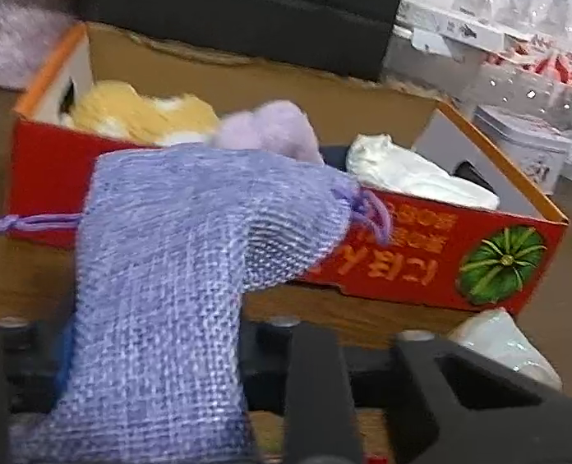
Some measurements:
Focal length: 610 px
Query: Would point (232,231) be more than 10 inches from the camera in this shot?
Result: No.
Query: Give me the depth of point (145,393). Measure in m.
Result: 0.101
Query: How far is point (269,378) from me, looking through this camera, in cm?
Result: 10.8
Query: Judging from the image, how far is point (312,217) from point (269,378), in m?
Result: 0.053
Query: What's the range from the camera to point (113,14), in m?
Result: 0.467
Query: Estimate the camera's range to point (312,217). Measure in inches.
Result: 5.9
